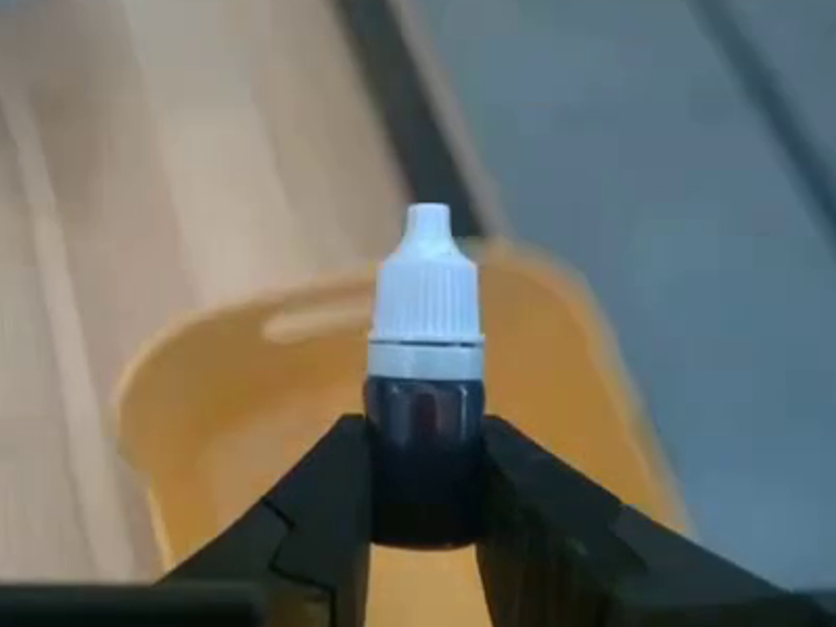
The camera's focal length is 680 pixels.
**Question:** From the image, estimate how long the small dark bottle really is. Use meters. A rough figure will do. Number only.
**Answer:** 0.05

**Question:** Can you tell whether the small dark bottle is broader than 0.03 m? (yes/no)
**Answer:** no

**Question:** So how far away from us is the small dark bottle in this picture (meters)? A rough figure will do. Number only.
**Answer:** 0.10

